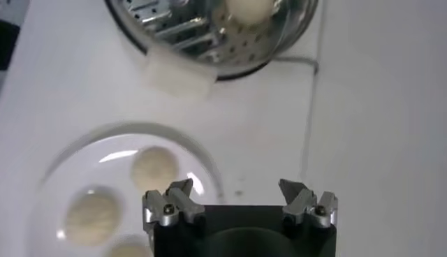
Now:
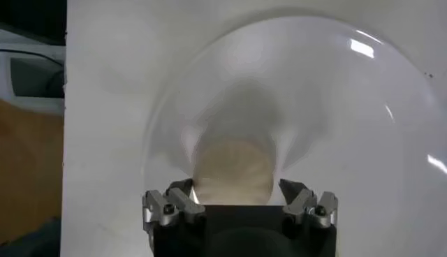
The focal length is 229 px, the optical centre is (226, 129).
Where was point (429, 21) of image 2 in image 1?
[232, 137]
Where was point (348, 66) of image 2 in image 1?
[183, 157]
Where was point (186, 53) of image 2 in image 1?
[87, 137]
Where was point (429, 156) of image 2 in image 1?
hidden
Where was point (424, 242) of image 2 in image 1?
out of view
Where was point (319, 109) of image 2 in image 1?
[165, 179]
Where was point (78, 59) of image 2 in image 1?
[8, 132]
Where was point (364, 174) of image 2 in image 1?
hidden
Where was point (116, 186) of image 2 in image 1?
[20, 219]
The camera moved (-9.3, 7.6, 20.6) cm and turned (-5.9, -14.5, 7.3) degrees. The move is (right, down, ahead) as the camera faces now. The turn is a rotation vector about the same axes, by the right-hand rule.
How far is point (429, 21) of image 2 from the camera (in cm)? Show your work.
Match in image 1: (232, 137)
Lens distortion: small
Without the rotation = (232, 137) rotated by (5.9, 14.5, -7.3) degrees = (291, 108)
Disparity in x = 291 − 429 = -138 px
Pixels from centre = 291 − 226 = 65 px
Depth = (focal length × move right − pixels from centre × move ahead) ÷ disparity = (229 × (-9.3) − 65 × 20.6) ÷ (-138) = (-2129.7 − 1339) ÷ (-138) = -3468.7 ÷ (-138) = 25.1 cm
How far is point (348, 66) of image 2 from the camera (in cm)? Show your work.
Match in image 1: (183, 157)
Lens distortion: small
Without the rotation = (183, 157) rotated by (5.9, 14.5, -7.3) degrees = (244, 134)
Disparity in x = 244 − 348 = -104 px
Pixels from centre = 244 − 226 = 18 px
Depth = (focal length × move right − pixels from centre × move ahead) ÷ disparity = (229 × (-9.3) − 18 × 20.6) ÷ (-104) = (-2129.7 − 370.8) ÷ (-104) = -2500.5 ÷ (-104) = 24.0 cm
